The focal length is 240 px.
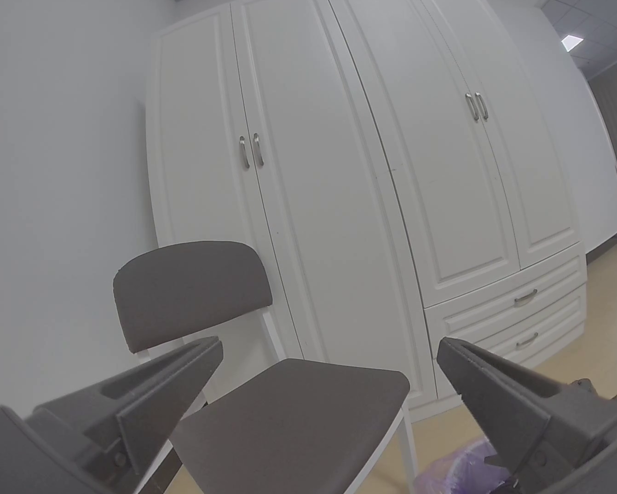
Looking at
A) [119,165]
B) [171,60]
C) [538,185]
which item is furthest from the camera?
[119,165]

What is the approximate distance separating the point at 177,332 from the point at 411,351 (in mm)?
666

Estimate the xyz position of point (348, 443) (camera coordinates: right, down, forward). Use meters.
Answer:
(0.053, 0.290, 0.293)

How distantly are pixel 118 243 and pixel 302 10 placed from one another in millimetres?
1156

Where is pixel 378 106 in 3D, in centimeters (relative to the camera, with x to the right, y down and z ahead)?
(22.2, -45.0, 66.9)

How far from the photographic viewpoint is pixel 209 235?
0.731 meters

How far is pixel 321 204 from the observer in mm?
699

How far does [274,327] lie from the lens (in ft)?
2.232

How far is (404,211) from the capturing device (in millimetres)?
680

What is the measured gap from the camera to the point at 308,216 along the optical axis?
0.704m

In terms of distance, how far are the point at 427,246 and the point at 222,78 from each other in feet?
2.960

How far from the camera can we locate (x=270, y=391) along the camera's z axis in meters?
0.491

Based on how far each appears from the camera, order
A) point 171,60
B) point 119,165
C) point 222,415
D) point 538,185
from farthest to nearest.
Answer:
point 119,165, point 171,60, point 538,185, point 222,415

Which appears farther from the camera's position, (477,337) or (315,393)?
(477,337)

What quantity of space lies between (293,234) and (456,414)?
867mm

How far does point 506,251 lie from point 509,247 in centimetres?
1.9

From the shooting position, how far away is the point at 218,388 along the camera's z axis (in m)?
0.750

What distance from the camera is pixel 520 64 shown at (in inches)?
23.38

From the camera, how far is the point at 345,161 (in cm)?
68.7

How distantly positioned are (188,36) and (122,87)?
436mm

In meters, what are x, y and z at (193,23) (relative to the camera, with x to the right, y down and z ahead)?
(-0.514, -0.928, 0.708)

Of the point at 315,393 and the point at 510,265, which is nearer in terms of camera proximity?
the point at 315,393

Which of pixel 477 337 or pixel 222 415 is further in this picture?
pixel 477 337
